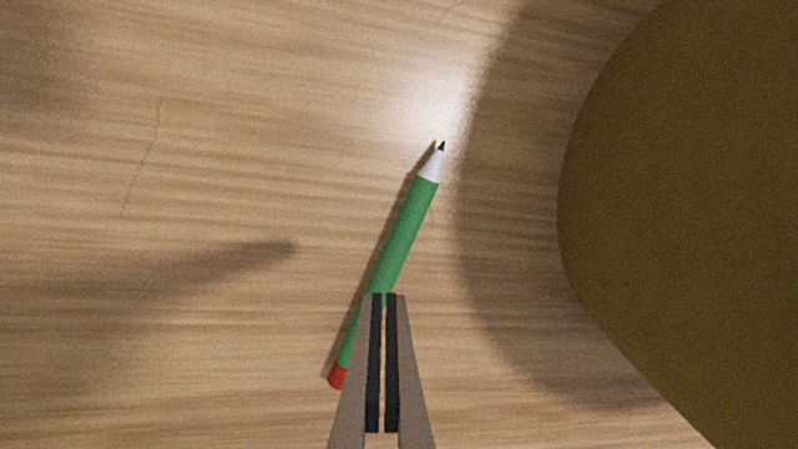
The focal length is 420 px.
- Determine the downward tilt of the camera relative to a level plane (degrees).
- approx. 69 degrees
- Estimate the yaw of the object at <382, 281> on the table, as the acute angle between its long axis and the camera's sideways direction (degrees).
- approx. 66 degrees
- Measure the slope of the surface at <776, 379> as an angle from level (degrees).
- approx. 89 degrees
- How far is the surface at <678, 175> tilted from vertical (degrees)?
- approx. 5 degrees
